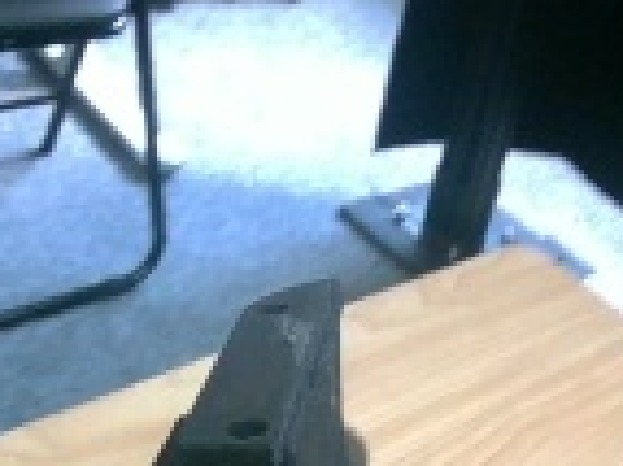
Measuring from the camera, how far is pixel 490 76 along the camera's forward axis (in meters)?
1.513

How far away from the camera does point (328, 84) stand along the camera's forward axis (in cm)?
215.6

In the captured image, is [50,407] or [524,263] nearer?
[524,263]

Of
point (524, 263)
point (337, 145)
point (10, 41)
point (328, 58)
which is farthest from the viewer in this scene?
point (328, 58)

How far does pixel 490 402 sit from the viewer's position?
511 mm

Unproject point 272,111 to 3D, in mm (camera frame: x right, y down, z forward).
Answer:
(-74, -248, 2016)

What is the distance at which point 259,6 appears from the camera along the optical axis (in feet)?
7.990

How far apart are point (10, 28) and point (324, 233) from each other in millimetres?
653

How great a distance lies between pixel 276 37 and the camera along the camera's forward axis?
7.595 feet

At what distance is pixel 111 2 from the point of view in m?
1.298

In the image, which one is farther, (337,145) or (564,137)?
(337,145)

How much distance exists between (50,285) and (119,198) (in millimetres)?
256

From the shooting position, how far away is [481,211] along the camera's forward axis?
5.481ft

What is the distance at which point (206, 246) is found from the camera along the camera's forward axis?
5.285 feet

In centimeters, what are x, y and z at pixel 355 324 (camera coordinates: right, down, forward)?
(2.6, 5.4, 55.2)

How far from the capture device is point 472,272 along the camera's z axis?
24.11 inches

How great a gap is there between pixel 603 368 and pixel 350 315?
15.5 centimetres

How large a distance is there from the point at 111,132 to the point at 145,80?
46.0 centimetres

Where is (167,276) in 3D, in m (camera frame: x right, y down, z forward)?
(-0.221, 0.072, 1.528)

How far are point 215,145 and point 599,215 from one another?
2.539 feet

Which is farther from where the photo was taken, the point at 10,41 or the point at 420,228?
the point at 420,228

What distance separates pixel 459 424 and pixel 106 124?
145.4cm

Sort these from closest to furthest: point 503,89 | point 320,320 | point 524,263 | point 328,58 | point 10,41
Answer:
point 320,320 → point 524,263 → point 10,41 → point 503,89 → point 328,58
